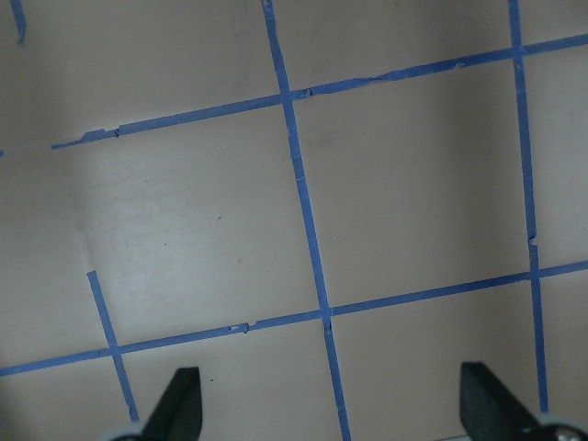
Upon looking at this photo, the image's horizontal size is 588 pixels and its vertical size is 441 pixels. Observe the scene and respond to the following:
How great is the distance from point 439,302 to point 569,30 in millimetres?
310

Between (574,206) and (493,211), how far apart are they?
88mm

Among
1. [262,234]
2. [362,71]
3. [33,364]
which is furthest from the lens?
[33,364]

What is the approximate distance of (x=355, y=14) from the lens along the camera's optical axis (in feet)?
1.38

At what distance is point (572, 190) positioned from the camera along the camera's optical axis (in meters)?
0.46

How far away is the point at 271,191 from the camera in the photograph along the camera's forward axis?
457 millimetres

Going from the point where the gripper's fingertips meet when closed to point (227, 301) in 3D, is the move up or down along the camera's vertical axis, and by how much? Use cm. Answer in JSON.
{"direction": "down", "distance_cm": 3.4}

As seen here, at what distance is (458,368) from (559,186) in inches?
9.19

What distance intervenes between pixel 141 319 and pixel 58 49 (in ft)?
0.97

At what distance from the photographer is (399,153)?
17.69 inches

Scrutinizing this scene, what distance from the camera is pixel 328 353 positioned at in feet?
1.63

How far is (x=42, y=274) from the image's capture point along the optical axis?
474 mm

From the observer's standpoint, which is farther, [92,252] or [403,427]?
[403,427]

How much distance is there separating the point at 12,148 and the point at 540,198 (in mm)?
563

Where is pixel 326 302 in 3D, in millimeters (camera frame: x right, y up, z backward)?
(35, -93, -483)

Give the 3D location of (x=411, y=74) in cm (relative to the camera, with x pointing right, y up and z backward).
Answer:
(11.7, 14.8, -43.3)

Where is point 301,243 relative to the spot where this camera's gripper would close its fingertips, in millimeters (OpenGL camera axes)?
(-5, 32, -309)

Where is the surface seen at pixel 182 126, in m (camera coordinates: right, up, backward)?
(-0.117, 0.097, -0.442)

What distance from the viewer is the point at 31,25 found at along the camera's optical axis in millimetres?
421

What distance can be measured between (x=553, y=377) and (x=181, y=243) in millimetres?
461

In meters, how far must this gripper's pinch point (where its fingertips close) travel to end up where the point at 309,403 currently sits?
0.39

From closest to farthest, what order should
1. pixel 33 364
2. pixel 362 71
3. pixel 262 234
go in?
pixel 362 71, pixel 262 234, pixel 33 364

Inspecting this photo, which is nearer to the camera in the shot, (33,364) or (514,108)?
(514,108)

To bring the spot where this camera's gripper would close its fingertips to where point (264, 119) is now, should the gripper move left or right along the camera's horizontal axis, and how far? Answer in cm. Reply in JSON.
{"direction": "left", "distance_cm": 4.5}

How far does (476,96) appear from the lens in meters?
0.44

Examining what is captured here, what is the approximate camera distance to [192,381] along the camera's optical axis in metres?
0.14
